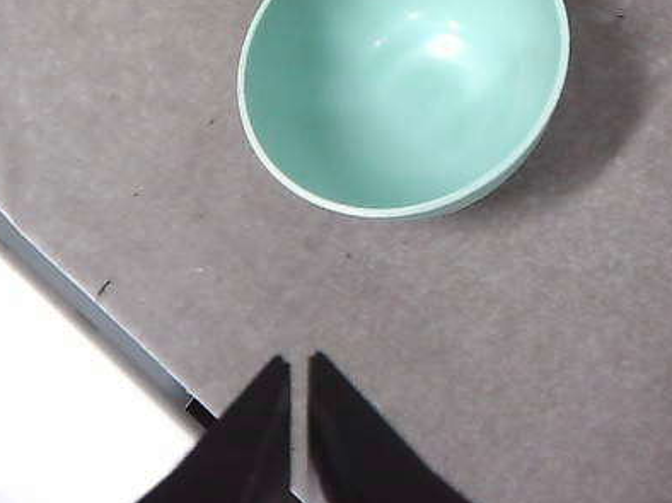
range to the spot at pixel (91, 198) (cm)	36.6
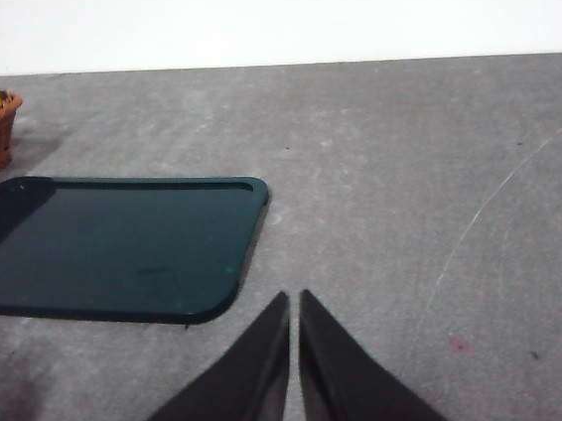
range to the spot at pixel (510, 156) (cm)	41.0
